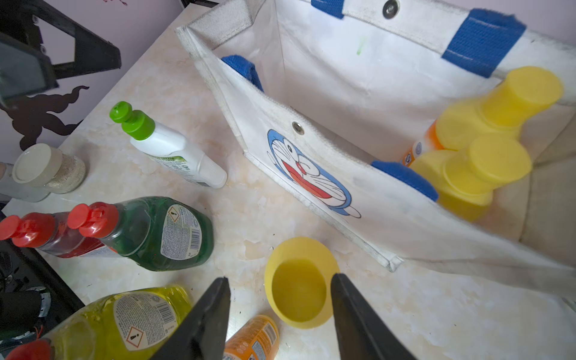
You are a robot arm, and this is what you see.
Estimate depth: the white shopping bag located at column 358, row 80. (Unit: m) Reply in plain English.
The estimated depth of the white shopping bag located at column 358, row 80 from the camera is 0.251 metres.

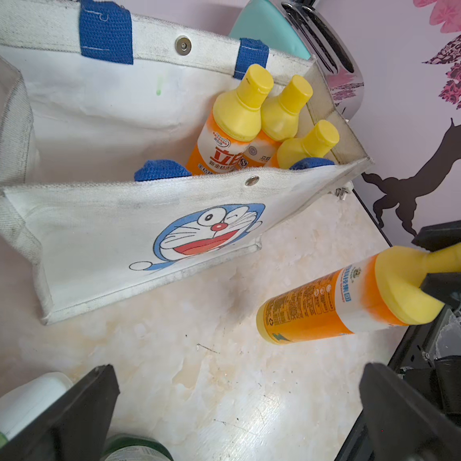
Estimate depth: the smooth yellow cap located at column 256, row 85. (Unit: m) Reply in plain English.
The estimated depth of the smooth yellow cap located at column 256, row 85 from the camera is 0.244 metres.

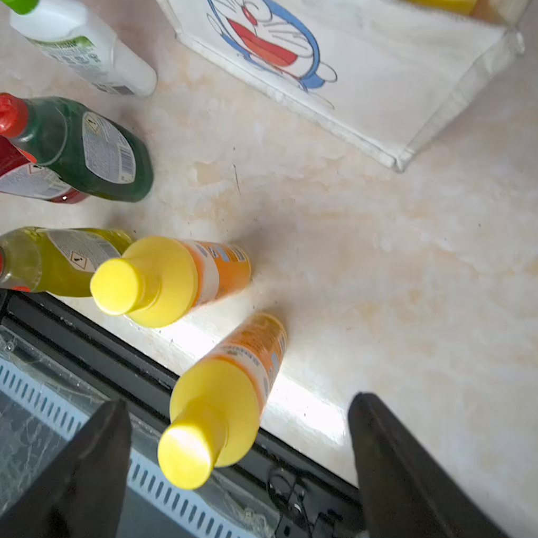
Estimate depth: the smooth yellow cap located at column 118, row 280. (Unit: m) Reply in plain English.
The estimated depth of the smooth yellow cap located at column 118, row 280 from the camera is 0.183 metres.

